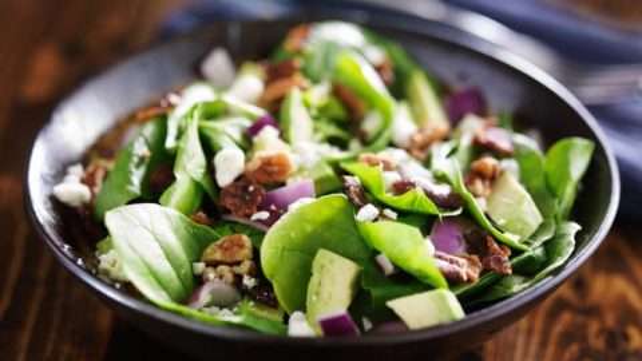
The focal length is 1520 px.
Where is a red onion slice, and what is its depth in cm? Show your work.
Location: (450, 234)
Edge pixels: (435, 248), (468, 221)
Apparent span = sqrt((468 - 435)**2 + (248 - 221)**2) = 43 px
True span ~ 1.6 cm
Depth = focal length * true span / apparent span = 1520 * 1.6 / 43 = 56.6 cm
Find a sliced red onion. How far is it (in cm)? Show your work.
Location: (288, 195)
Edge pixels: (260, 206), (313, 185)
Apparent span = sqrt((313 - 260)**2 + (206 - 185)**2) = 57 px
True span ~ 2.2 cm
Depth = focal length * true span / apparent span = 1520 * 2.2 / 57 = 58.7 cm
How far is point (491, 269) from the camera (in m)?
0.561
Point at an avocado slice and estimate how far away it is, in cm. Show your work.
Location: (331, 285)
Edge pixels: (314, 330), (340, 256)
Apparent span = sqrt((340 - 314)**2 + (330 - 256)**2) = 78 px
True span ~ 2.8 cm
Depth = focal length * true span / apparent span = 1520 * 2.8 / 78 = 54.6 cm
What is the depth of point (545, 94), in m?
0.670
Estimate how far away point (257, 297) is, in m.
0.559
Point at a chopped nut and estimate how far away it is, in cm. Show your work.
Location: (228, 250)
Edge pixels: (201, 258), (250, 244)
Apparent span = sqrt((250 - 201)**2 + (258 - 244)**2) = 51 px
True span ~ 1.9 cm
Depth = focal length * true span / apparent span = 1520 * 1.9 / 51 = 56.6 cm
